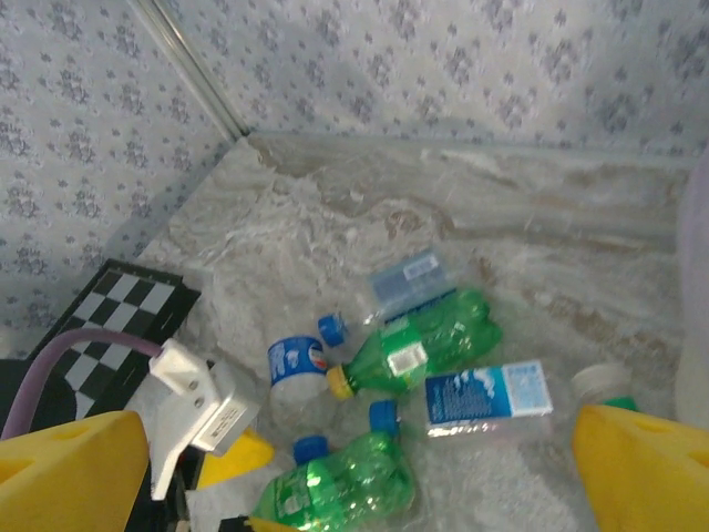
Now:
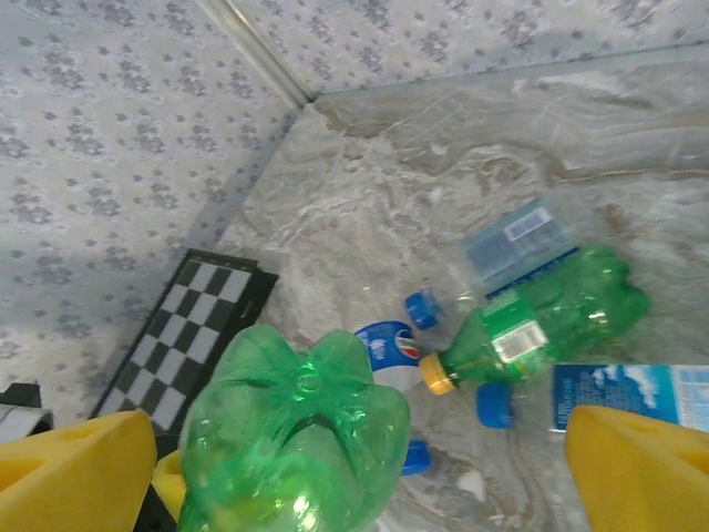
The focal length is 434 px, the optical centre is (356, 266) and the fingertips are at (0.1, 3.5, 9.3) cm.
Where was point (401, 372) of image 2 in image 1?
[311, 379]
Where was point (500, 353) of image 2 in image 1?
[392, 367]
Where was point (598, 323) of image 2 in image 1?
[466, 347]
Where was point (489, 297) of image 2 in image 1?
[387, 323]
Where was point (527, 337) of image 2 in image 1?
[414, 356]
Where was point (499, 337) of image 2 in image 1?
[392, 355]
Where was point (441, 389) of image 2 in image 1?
[343, 396]
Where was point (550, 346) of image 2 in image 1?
[429, 363]
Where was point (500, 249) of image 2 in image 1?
[398, 285]
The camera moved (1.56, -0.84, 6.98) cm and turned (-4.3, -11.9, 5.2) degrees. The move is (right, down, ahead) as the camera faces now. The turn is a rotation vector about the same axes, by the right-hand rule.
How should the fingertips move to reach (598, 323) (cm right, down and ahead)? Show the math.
Match in image 1: (466, 347)
Lens distortion: small, but the point shifts too little to triangulate reliably
Depth ≈ 27.6 cm
Right of the camera ≈ 15.6 cm
Down from the camera ≈ 3.6 cm
From the fingertips = (right, down, depth) - fingertips = (15.6, 3.6, 27.6) - (0.1, 3.5, 9.3) = (15.5, 0.1, 18.3) cm
Between the fingers? no
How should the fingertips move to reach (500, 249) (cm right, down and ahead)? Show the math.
Match in image 1: (398, 285)
Lens distortion: small
Corrected for the turn = (398, 285) rotated by (4.3, 11.9, -5.2) degrees = (492, 244)
Shift in x = 492 - 500 = -8 px, too small to triangulate
Depth ≈ 32.9 cm
Right of the camera = (x - centre x) * depth / focal length = (500 - 356) * 32.9 / 434 = 10.9 cm
Down from the camera = (y - centre y) * depth / focal length = (249 - 266) * 32.9 / 434 = -1.3 cm
From the fingertips = (right, down, depth) - fingertips = (10.9, -1.3, 32.9) - (0.1, 3.5, 9.3) = (10.8, -4.8, 23.6) cm
Between the fingers? no
